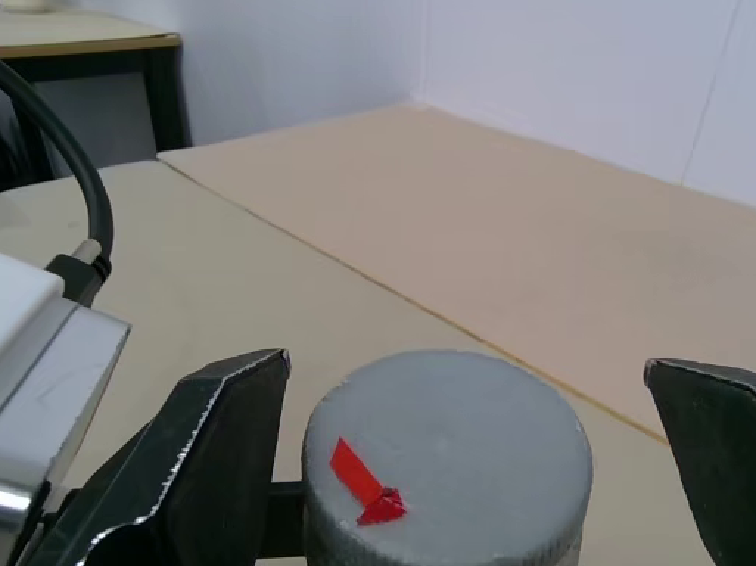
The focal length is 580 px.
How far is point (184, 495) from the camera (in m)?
0.060
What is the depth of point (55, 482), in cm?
8.1
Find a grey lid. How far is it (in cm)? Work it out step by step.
Position in the image: (484, 451)
Endpoints: (304, 475), (591, 475)
Apparent size = 591 − 304 = 287 px
True size ≈ 4.4 cm
Depth = focal length × true size ÷ apparent size = 580 × 4.4 ÷ 287 = 8.9 cm
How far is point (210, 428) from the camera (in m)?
0.068
